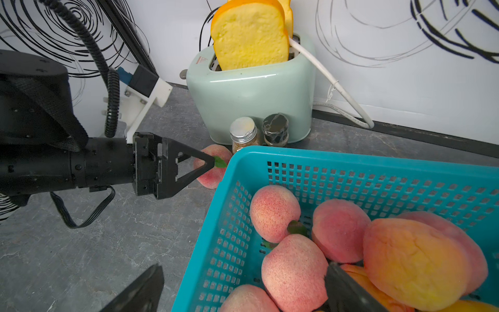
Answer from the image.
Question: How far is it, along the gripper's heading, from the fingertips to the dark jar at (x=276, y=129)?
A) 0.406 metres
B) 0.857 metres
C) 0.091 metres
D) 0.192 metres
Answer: D)

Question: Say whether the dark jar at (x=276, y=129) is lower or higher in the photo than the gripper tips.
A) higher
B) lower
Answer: A)

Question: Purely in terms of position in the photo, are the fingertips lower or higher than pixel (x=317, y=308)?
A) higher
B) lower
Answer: A)

